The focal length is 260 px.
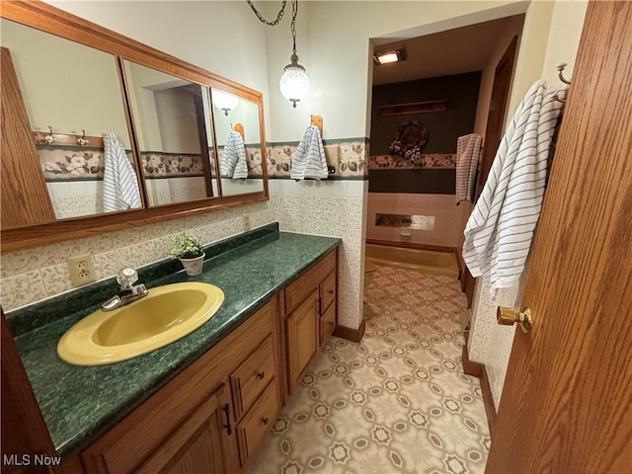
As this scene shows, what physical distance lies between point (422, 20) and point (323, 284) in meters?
1.53

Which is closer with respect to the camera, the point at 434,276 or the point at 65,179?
the point at 65,179

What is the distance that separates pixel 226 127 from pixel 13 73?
85cm

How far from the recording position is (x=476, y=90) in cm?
306

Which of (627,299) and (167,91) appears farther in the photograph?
(167,91)

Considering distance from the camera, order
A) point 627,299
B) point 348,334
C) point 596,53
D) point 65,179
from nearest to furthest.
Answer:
point 627,299 < point 596,53 < point 65,179 < point 348,334

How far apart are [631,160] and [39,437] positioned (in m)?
0.93

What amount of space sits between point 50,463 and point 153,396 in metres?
0.30

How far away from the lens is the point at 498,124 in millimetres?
1976

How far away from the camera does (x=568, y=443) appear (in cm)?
50

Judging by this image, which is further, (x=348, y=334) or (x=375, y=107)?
(x=375, y=107)

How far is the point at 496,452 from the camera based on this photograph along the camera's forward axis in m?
0.87

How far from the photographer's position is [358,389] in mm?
1602

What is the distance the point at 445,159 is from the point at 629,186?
10.9ft

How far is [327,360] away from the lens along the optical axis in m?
1.84

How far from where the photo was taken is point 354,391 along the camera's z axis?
1.59 metres

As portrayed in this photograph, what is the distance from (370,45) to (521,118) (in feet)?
3.21

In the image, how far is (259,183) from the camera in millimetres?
1774

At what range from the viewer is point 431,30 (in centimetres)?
138

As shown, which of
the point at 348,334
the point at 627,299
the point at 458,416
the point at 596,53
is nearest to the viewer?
the point at 627,299

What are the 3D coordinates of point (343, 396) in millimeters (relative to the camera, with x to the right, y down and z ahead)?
(162, 953, 1558)

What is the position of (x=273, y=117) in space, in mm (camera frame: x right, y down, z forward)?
(-299, -835, 1813)

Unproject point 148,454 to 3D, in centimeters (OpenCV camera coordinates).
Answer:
(-42, 55, 66)
